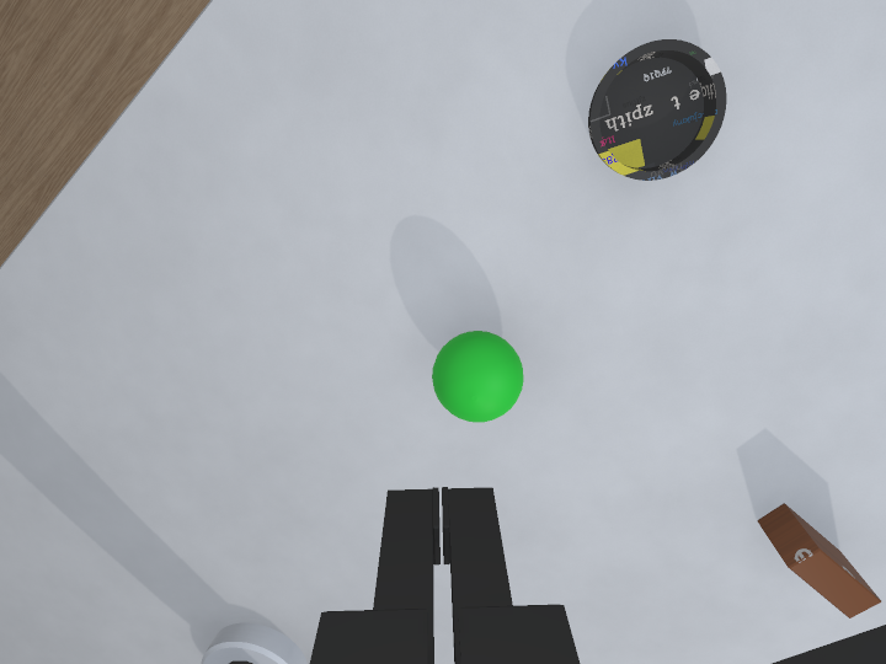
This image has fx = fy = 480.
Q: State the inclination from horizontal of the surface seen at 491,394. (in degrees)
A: approximately 21°
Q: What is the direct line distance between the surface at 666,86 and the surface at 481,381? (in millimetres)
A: approximately 169 millimeters
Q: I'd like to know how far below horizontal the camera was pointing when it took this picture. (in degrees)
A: approximately 68°
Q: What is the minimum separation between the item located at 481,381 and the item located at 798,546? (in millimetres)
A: approximately 186 millimeters
